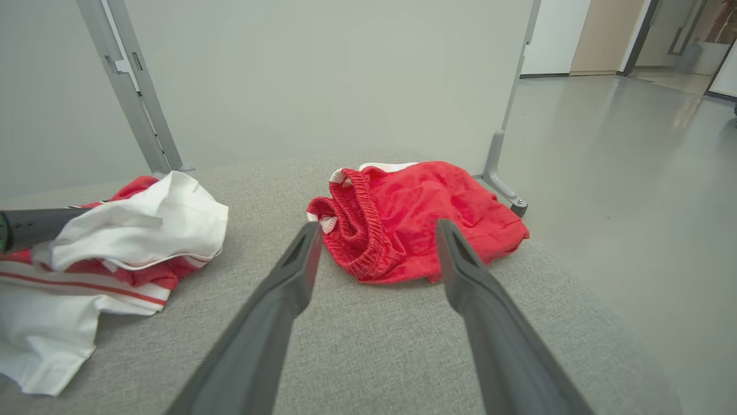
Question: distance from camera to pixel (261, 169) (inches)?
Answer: ~16.7 in

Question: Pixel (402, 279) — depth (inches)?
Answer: ~9.0 in

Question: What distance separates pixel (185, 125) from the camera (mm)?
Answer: ~663 mm

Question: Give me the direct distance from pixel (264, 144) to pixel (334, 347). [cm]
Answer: ~65.4 cm

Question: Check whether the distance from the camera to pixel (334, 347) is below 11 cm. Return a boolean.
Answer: false

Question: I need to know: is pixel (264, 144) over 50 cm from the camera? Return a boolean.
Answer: true

